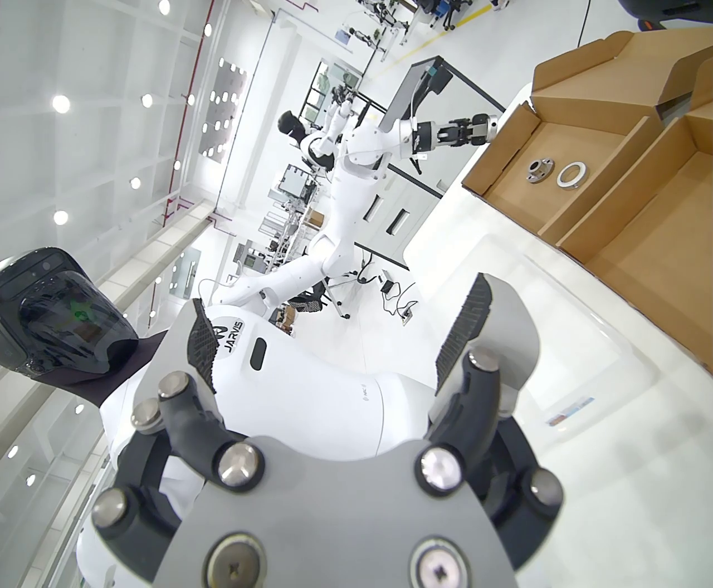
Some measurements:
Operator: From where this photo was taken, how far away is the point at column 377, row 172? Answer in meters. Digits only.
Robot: 0.58
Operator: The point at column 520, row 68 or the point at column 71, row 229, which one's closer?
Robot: point at column 520, row 68
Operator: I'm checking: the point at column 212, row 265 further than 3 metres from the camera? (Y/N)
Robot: Y
